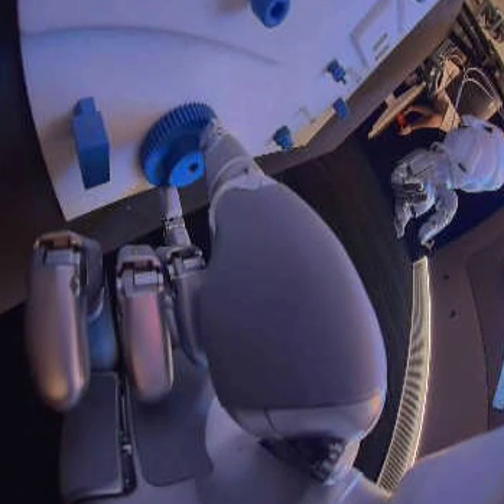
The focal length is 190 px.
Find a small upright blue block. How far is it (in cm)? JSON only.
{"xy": [93, 142], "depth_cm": 6.3}
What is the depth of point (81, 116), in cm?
6.2
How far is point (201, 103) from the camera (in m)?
0.115
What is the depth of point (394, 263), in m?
1.441
